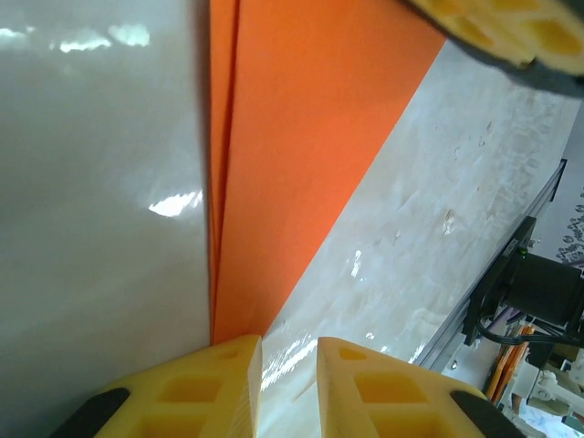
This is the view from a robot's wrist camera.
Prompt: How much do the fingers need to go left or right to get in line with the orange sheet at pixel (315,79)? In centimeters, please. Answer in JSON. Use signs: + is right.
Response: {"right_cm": 0.6}

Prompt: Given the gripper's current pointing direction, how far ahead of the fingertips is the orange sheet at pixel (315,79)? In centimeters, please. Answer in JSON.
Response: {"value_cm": 1.6}

